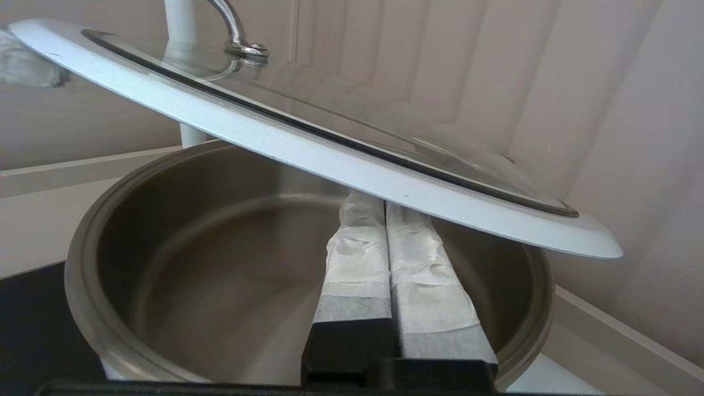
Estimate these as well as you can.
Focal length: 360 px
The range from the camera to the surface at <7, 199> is 40.3 cm.
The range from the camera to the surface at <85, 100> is 47.1 cm.
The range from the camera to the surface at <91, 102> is 47.6 cm.
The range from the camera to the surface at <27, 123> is 44.4 cm.
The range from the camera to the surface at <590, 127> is 32.0 cm.
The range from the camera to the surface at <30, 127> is 44.7 cm.
